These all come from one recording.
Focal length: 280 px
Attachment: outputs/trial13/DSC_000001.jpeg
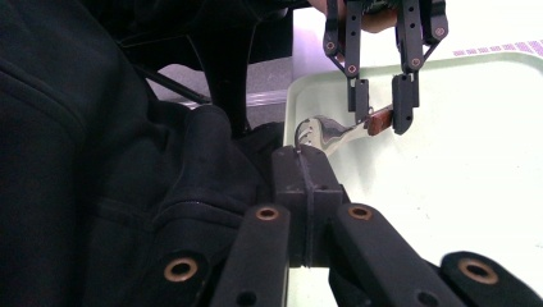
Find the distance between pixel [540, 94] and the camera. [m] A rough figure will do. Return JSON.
{"result_m": 0.26}

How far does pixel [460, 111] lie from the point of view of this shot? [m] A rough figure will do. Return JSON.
{"result_m": 0.27}

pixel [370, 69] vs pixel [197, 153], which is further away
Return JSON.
{"result": "pixel [370, 69]"}

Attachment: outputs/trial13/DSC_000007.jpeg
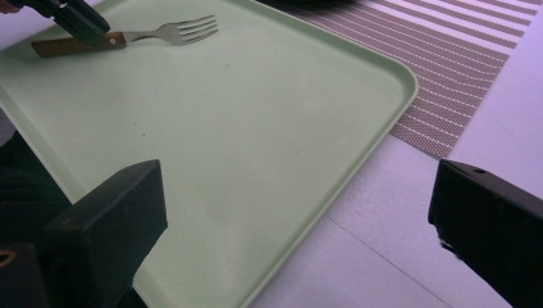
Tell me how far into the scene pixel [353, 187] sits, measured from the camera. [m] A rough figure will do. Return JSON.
{"result_m": 0.20}

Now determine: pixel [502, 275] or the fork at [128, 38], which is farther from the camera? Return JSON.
{"result": "fork at [128, 38]"}

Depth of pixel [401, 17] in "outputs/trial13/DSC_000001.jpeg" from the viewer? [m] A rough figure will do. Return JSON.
{"result_m": 0.19}

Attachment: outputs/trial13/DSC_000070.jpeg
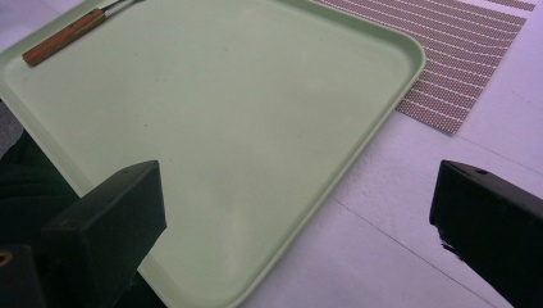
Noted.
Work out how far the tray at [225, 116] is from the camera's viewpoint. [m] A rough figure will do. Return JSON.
{"result_m": 0.23}

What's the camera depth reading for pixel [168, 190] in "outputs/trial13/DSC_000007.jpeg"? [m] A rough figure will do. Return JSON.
{"result_m": 0.21}

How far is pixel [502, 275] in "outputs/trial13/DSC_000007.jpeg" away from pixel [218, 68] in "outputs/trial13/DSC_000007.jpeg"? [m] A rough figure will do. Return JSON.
{"result_m": 0.27}

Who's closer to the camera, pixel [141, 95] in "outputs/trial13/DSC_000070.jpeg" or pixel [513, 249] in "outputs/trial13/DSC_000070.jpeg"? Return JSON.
{"result": "pixel [513, 249] in \"outputs/trial13/DSC_000070.jpeg\""}

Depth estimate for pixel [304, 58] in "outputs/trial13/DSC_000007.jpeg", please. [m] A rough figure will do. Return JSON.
{"result_m": 0.28}

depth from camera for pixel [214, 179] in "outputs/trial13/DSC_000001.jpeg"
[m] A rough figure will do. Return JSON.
{"result_m": 0.25}

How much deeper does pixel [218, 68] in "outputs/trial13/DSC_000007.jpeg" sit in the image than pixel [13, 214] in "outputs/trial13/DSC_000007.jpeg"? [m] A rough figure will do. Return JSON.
{"result_m": 0.09}

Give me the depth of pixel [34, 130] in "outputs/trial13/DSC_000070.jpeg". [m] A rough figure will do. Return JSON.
{"result_m": 0.25}

